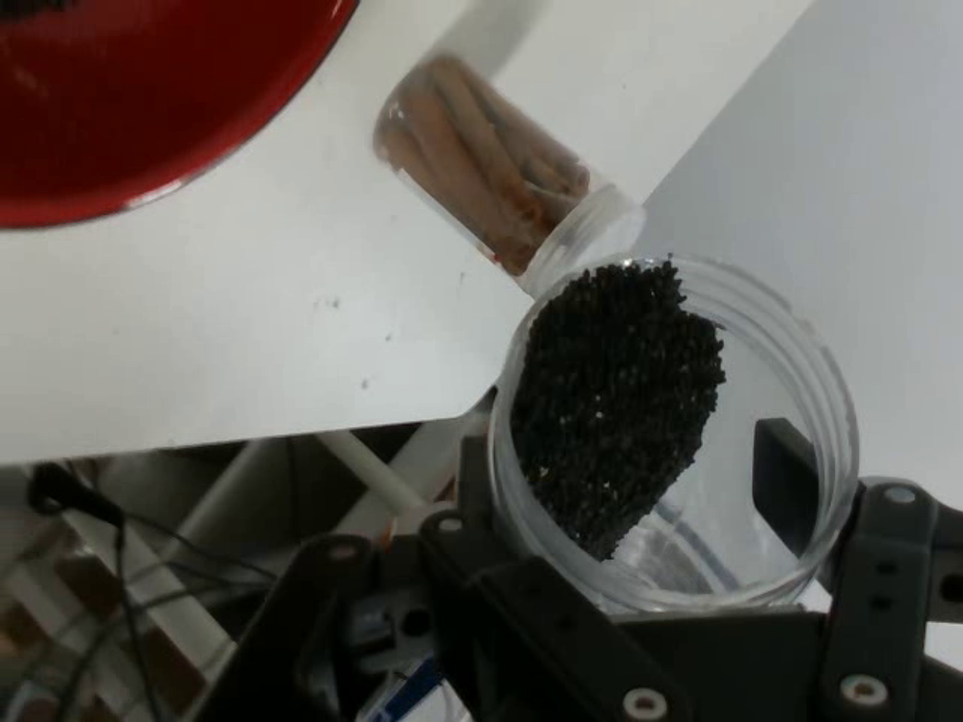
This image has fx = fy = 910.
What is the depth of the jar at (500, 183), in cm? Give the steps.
Real span ≈ 5.7 cm
Edge pixels: (465, 227), (544, 130)
Span in the image = √((544 - 465)² + (227 - 130)²) = 125 px
Depth = focal length · real span / span in the image = 910 · 5.7 / 125 = 41.5 cm
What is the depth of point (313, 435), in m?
1.41
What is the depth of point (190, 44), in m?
0.26
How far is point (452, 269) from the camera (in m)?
0.62
